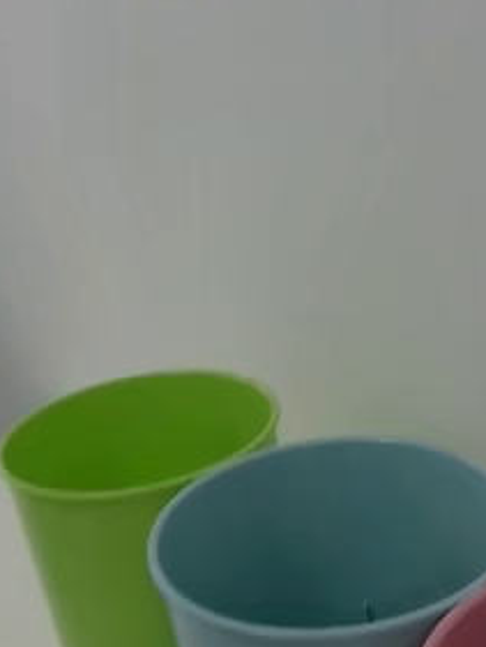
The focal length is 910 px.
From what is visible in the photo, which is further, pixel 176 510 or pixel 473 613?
pixel 176 510

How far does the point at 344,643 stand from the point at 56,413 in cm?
32.3

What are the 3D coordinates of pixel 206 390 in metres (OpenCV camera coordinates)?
(-0.025, 0.047, 0.615)

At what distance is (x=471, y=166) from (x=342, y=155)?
11.7 centimetres

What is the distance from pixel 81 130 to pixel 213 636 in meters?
0.657

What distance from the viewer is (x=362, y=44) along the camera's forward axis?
1.851ft

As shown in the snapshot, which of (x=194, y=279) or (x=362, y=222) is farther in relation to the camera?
(x=194, y=279)

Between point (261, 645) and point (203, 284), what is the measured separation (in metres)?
0.479

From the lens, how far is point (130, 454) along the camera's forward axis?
2.064 feet

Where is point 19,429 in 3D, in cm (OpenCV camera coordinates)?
(-14.1, 6.8, 57.4)

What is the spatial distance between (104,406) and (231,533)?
0.183 meters

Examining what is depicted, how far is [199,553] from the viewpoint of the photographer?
453 millimetres

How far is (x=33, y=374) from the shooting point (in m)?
1.218

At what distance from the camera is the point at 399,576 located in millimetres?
475

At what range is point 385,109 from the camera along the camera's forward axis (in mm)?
557

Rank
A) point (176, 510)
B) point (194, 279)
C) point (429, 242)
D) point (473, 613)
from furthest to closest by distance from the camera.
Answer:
point (194, 279)
point (429, 242)
point (176, 510)
point (473, 613)

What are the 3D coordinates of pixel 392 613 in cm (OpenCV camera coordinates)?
(8.2, 15.9, 48.0)

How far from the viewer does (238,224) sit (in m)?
0.729

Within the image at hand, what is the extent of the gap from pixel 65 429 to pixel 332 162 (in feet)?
0.818

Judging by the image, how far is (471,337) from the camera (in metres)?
0.537

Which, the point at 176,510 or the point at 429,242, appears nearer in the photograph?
the point at 176,510

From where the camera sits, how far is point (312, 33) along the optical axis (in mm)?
603

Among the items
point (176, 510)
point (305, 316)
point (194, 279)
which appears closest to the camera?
point (176, 510)
